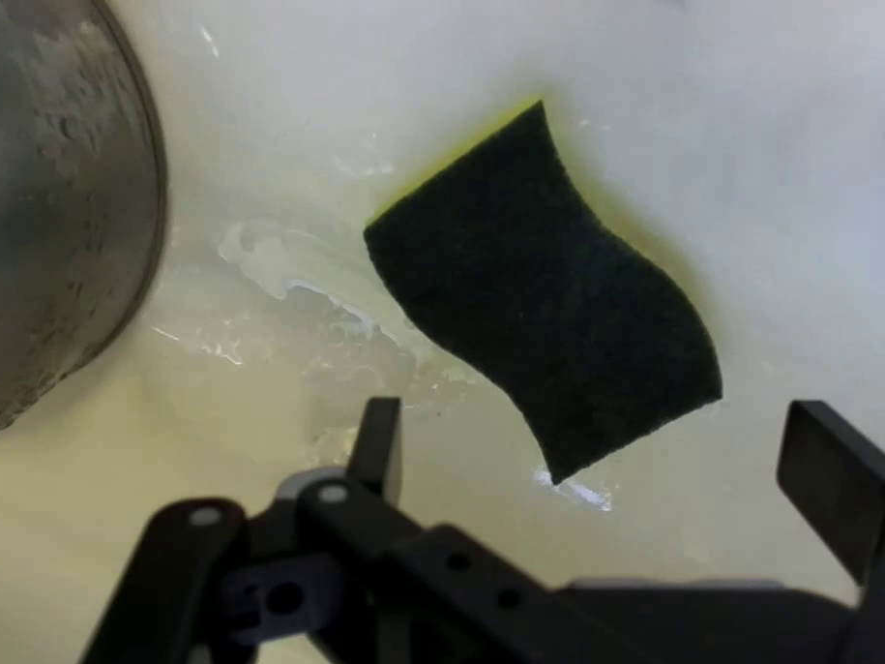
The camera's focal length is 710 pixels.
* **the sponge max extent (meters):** 0.112
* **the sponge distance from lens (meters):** 0.234
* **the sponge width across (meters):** 0.065
